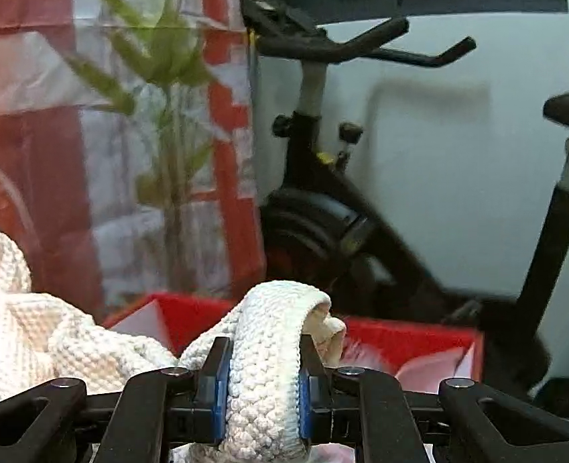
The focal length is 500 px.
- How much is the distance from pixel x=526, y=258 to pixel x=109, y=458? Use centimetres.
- That's roughly 123.7cm.
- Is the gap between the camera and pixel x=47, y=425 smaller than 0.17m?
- Yes.
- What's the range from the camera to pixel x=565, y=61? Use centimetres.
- Approximately 97.3cm.
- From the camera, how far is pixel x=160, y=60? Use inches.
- I'd say 33.5in.
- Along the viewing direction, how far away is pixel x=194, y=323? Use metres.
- 0.465m or so.
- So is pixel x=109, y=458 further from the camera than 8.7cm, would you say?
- No.
